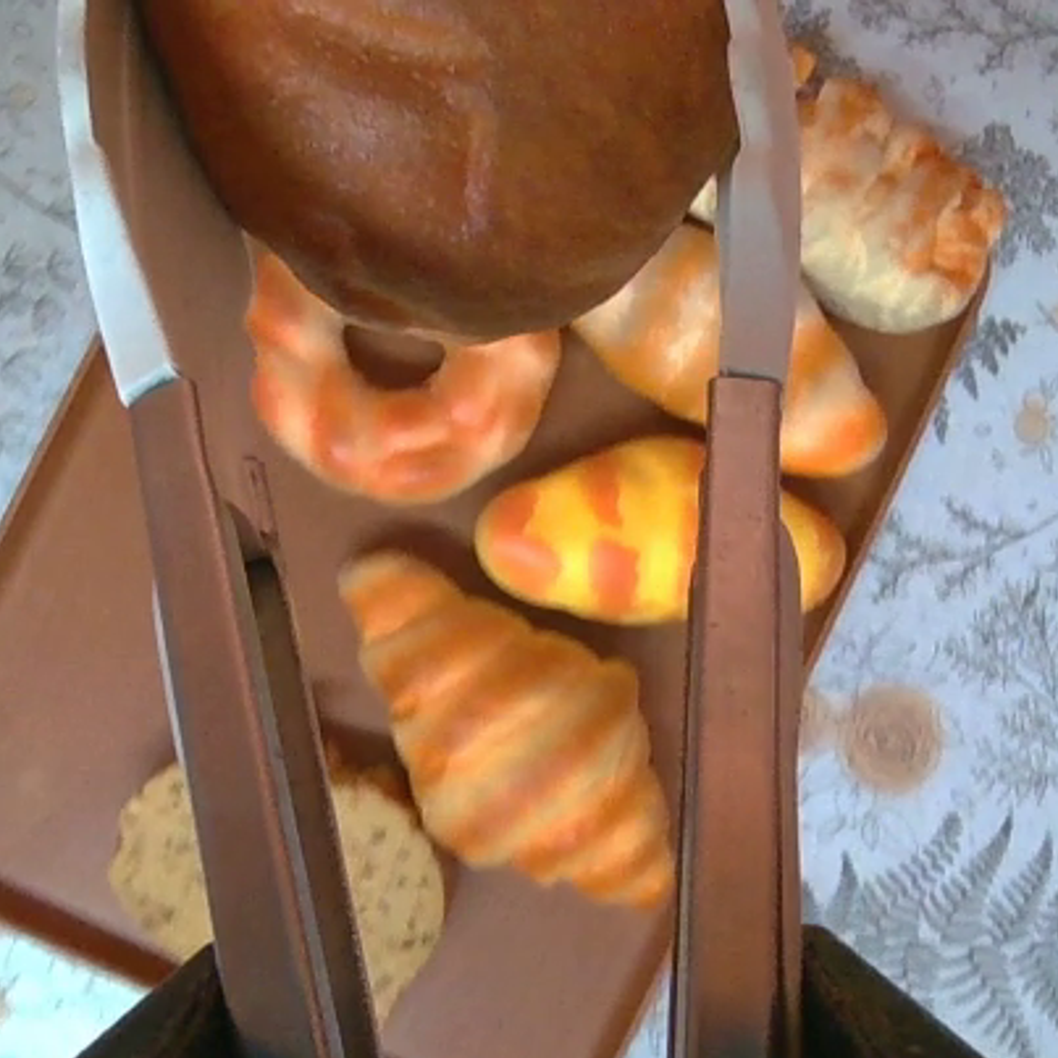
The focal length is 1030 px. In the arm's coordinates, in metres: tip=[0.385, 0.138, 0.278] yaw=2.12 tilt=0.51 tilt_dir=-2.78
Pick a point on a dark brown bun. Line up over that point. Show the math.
Dark brown bun: at (439, 148)
Where the gripper would land: (434, 769)
Offset right in the picture ≈ -0.005 m
Offset up in the picture ≈ 0.089 m
Picture right, in the arm's axes = (cos(yaw), sin(yaw)) = (cos(2.12), sin(2.12)) = (-0.522, 0.853)
Picture up, in the arm's axes = (-sin(yaw), cos(yaw)) = (-0.853, -0.522)
Move = offset right × picture right + offset up × picture up = -0.005 × (-0.522, 0.853) + 0.089 × (-0.853, -0.522) = (-0.073, -0.051) m
Target = tip + move = (0.385, 0.138) + (-0.073, -0.051) = (0.312, 0.087) m
Distance to move = √((-0.073)² + (-0.051)²) = 0.089 m
Lined up to begin with (within 0.02 m)? 0.089 ≥ 0.02, so no
